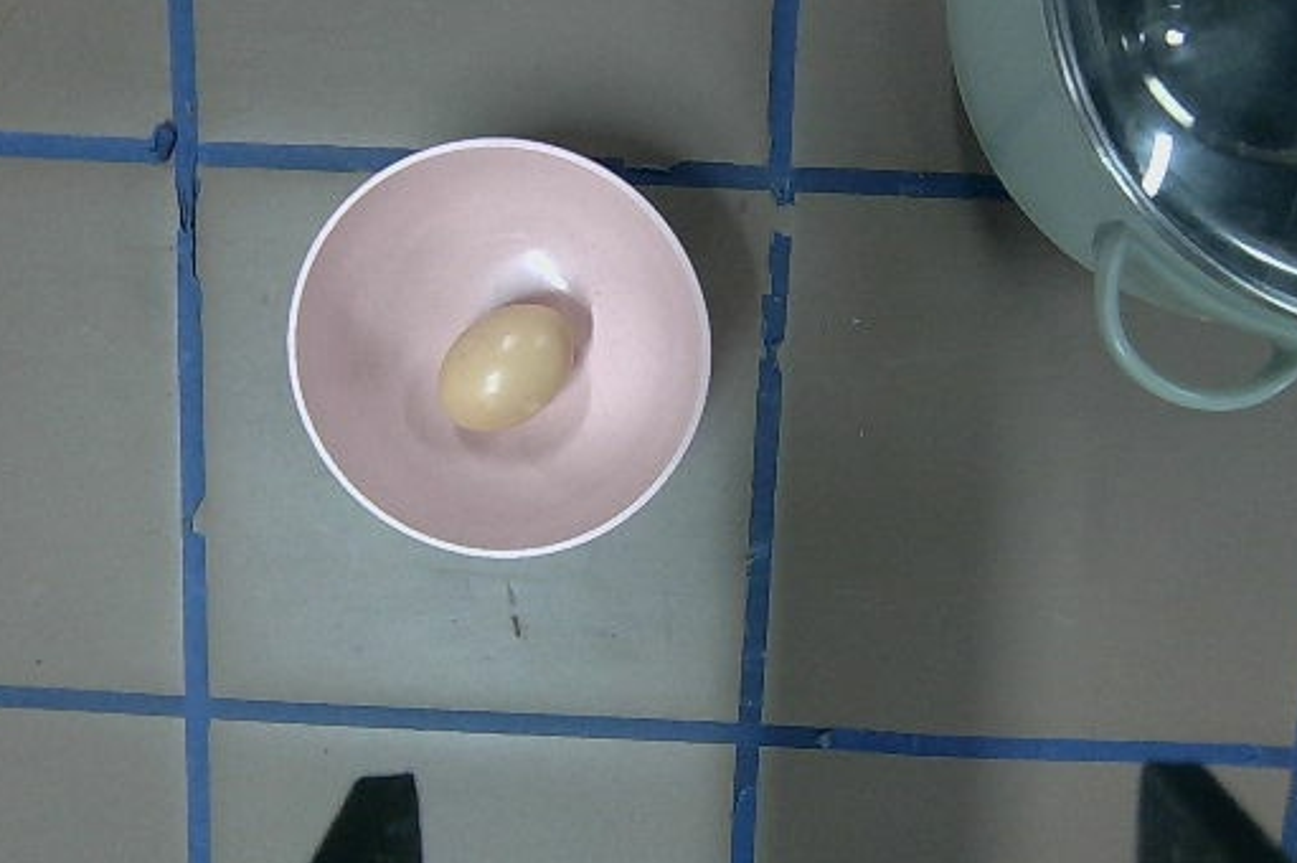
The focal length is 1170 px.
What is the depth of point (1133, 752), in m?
0.51
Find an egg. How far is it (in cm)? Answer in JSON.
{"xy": [506, 364], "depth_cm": 44.6}
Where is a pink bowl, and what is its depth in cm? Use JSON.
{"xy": [465, 229], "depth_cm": 46.0}
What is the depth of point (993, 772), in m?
0.51
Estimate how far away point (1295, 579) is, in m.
0.49
